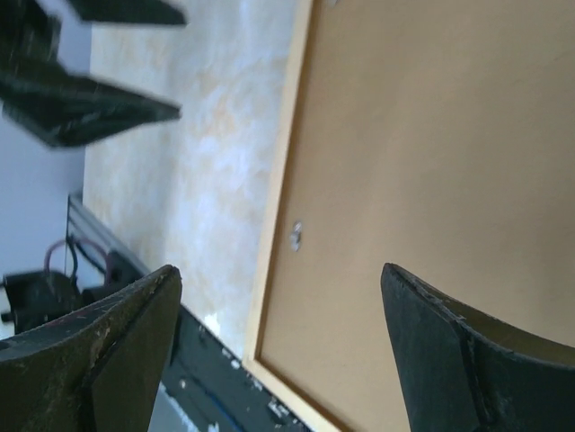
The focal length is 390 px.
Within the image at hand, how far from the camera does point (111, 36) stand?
1.750 feet

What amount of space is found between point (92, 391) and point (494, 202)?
0.640 feet

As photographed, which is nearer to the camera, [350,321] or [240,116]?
[350,321]

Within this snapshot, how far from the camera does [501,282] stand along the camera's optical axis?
196 mm

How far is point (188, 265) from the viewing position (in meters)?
0.430

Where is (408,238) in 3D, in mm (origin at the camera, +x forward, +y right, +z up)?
(230, 72, -13)

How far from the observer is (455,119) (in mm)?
212

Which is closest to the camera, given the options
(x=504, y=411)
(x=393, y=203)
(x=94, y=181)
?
(x=504, y=411)

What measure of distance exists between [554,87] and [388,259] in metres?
0.123

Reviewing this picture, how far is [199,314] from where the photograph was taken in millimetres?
420

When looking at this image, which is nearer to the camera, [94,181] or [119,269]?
[119,269]

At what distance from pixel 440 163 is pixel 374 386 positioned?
0.484 feet

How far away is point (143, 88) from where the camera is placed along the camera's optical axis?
0.479m

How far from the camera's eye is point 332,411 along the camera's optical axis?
0.276m

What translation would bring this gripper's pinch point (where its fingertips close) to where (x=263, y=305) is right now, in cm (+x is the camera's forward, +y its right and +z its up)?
(16.7, -1.7, -5.1)

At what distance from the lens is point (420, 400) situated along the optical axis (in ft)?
0.346

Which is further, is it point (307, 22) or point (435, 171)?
point (307, 22)

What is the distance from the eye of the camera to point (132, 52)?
0.493 meters

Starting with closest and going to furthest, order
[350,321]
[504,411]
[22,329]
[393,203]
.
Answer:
[504,411]
[393,203]
[350,321]
[22,329]

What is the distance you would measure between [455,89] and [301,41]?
11.1 centimetres

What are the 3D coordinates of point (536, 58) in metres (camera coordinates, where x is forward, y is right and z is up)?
(0.185, 0.121, 0.076)

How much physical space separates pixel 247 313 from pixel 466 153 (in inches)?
9.30

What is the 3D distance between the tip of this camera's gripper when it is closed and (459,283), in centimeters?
11.5

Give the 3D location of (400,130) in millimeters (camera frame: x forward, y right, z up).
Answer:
(230, 67, 50)

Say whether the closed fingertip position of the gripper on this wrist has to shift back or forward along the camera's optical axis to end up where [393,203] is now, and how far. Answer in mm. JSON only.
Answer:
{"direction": "forward", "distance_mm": 87}

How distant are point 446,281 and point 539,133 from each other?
0.289 ft

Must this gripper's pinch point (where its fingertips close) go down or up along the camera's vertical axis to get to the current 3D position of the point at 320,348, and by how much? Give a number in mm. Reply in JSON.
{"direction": "down", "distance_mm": 75}
